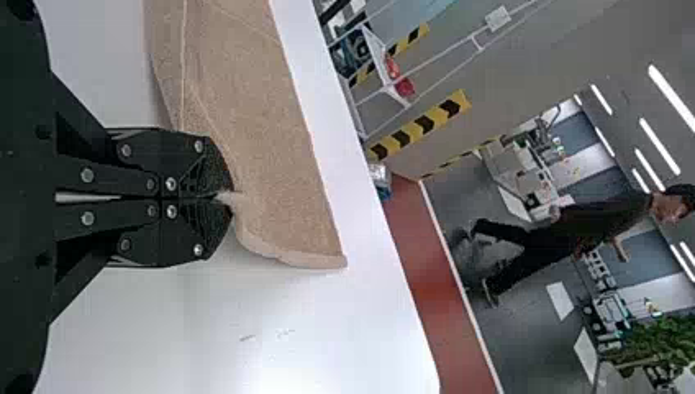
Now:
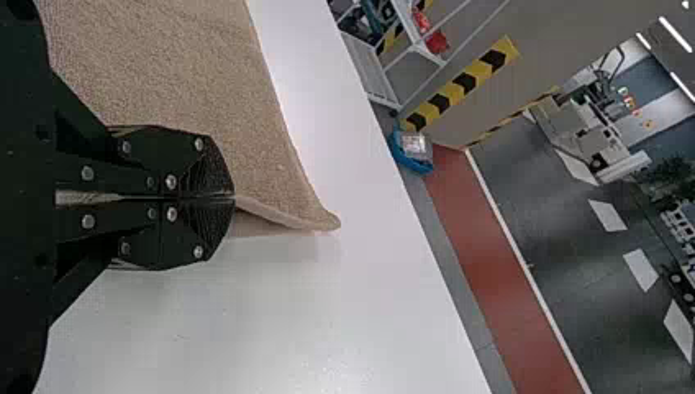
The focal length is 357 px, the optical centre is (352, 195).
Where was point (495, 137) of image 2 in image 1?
[446, 171]
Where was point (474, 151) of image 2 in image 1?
[426, 183]
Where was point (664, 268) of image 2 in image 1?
[579, 300]
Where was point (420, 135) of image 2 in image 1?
[381, 164]
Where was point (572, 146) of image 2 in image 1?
[512, 185]
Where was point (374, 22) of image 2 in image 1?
[349, 56]
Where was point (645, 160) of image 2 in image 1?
[570, 202]
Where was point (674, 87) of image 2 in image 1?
[597, 141]
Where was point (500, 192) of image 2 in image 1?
[446, 221]
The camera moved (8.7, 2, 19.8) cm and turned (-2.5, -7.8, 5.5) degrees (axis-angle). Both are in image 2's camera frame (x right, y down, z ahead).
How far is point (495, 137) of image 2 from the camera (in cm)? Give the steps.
Same point in image 1: (446, 171)
Lens distortion: small
Corrected for the turn = (446, 171) rotated by (2.5, 7.8, -5.5) degrees = (497, 142)
Shift in y = 142 - 137 = 5 px, too small to triangulate
Estimated depth ≈ 390.3 cm
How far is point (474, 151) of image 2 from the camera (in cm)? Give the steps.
Same point in image 1: (426, 183)
Lens distortion: small
Corrected for the turn = (426, 183) rotated by (2.5, 7.8, -5.5) degrees = (476, 157)
Shift in y = 157 - 151 = 6 px, too small to triangulate
Estimated depth ≈ 320.1 cm
